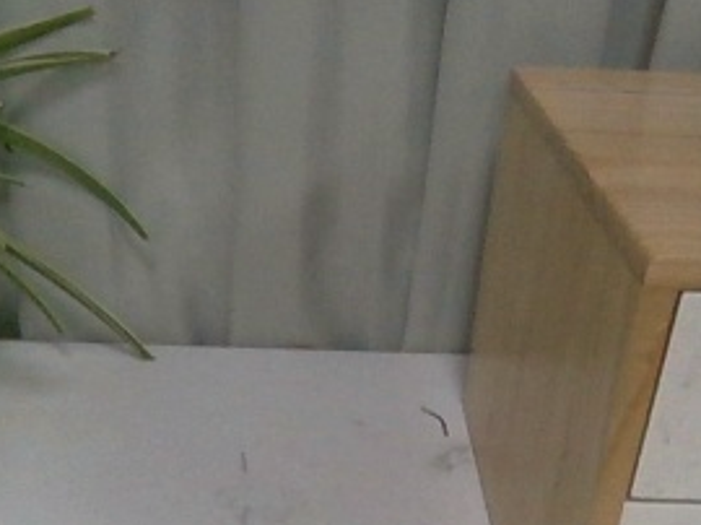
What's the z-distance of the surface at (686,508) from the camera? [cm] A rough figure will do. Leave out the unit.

37

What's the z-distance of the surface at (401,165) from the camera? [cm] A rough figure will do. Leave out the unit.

65

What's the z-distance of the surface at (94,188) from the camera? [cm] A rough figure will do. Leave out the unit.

63

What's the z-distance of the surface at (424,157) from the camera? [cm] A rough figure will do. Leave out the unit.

65

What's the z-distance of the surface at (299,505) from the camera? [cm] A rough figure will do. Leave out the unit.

54

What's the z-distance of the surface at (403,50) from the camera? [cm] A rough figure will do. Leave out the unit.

62

